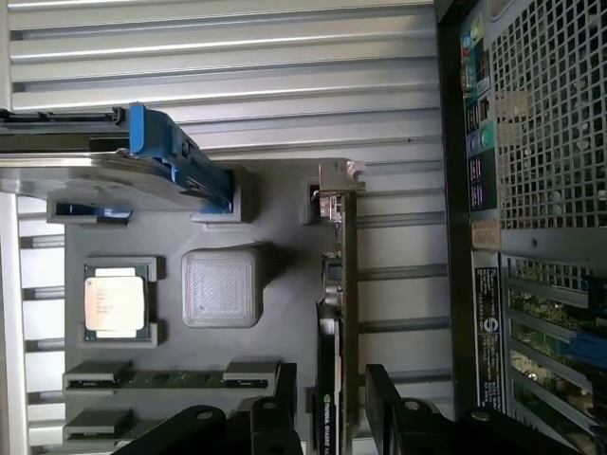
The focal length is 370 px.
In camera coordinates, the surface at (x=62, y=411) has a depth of 28.1cm.
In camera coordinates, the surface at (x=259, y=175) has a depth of 27.3cm.
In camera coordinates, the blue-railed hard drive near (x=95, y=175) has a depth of 14.5cm.
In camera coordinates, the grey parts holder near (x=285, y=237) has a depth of 27.1cm.
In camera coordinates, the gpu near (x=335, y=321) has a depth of 20.0cm.
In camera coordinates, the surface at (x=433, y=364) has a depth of 27.3cm.
